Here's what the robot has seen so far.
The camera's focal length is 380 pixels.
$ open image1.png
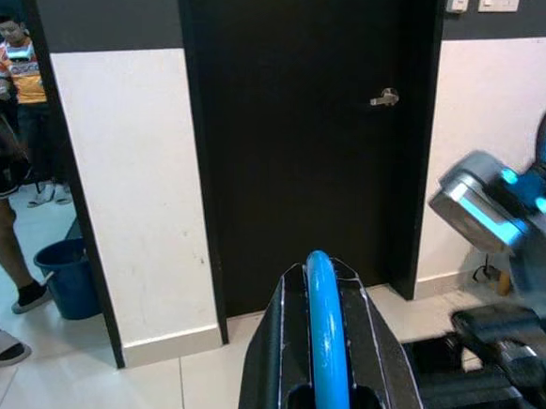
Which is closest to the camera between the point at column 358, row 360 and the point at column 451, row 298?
Looking at the point at column 358, row 360 and the point at column 451, row 298, what sits nearer the lens is the point at column 358, row 360.
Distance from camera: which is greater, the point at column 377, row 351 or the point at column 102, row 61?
Checking the point at column 377, row 351 against the point at column 102, row 61, the farther from the camera turns out to be the point at column 102, row 61.
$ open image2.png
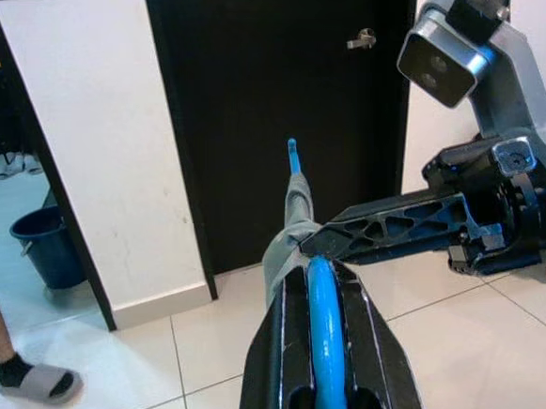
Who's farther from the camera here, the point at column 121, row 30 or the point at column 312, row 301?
Of the point at column 121, row 30 and the point at column 312, row 301, the camera is farther from the point at column 121, row 30.
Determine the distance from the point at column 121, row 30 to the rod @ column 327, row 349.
The point at column 121, row 30 and the rod @ column 327, row 349 sit about 1055 millimetres from each other.
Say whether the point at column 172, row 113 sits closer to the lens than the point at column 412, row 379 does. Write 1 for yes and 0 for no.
0
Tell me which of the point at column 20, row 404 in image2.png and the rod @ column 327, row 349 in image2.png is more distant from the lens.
Of the two, the point at column 20, row 404 in image2.png and the rod @ column 327, row 349 in image2.png, the farther is the point at column 20, row 404 in image2.png.
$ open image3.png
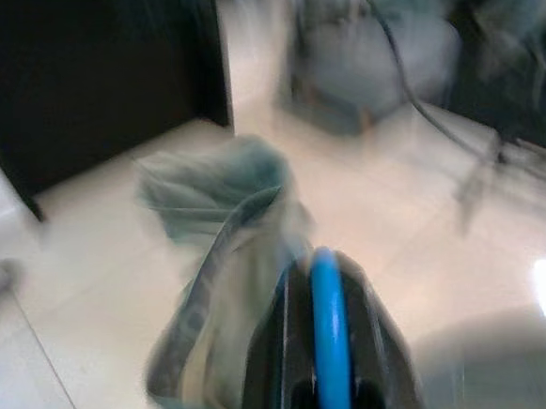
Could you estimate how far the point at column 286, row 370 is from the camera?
The camera sees the point at column 286, row 370 at a depth of 72 millimetres.
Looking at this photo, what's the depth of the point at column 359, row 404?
The picture puts the point at column 359, row 404 at a depth of 64 millimetres.
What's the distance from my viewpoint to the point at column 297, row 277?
The camera depth at the point at column 297, row 277 is 86 millimetres.
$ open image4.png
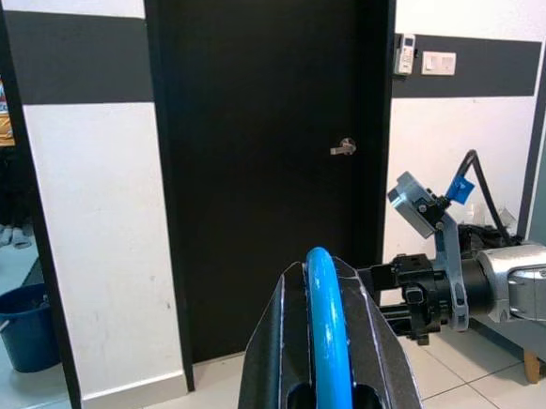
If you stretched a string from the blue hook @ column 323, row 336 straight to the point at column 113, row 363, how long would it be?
The blue hook @ column 323, row 336 and the point at column 113, row 363 are 1278 millimetres apart.
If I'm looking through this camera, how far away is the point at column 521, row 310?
Measured from the camera, the point at column 521, row 310 is 297 millimetres away.
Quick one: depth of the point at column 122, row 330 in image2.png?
Seen from the camera, the point at column 122, row 330 in image2.png lies at a depth of 1197 millimetres.
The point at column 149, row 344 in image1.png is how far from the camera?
The point at column 149, row 344 in image1.png is at a depth of 1192 millimetres.
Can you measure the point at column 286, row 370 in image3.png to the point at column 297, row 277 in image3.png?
The Euclidean distance from the point at column 286, row 370 in image3.png to the point at column 297, row 277 in image3.png measures 21 millimetres.
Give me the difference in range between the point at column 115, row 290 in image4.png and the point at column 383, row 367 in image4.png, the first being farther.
Measured from the camera, the point at column 115, row 290 in image4.png sits behind the point at column 383, row 367 in image4.png by 1066 millimetres.
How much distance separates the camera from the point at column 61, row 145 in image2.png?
In camera coordinates, the point at column 61, row 145 in image2.png has a depth of 997 millimetres.
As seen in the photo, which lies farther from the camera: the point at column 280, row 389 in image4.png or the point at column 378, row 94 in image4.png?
Out of the point at column 280, row 389 in image4.png and the point at column 378, row 94 in image4.png, the one further from the camera is the point at column 378, row 94 in image4.png.
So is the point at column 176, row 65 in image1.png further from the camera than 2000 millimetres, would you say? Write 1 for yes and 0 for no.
0
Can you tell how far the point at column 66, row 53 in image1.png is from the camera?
The picture puts the point at column 66, row 53 in image1.png at a depth of 935 millimetres.
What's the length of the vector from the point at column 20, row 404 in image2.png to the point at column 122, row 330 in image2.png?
Measured point to point, the point at column 20, row 404 in image2.png and the point at column 122, row 330 in image2.png are 299 millimetres apart.
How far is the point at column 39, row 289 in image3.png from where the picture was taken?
The distance between the camera and the point at column 39, row 289 in image3.png comes out to 861 millimetres.
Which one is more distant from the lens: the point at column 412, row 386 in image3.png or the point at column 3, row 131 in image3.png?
From the camera's viewpoint, the farther of the point at column 412, row 386 in image3.png and the point at column 3, row 131 in image3.png is the point at column 3, row 131 in image3.png.
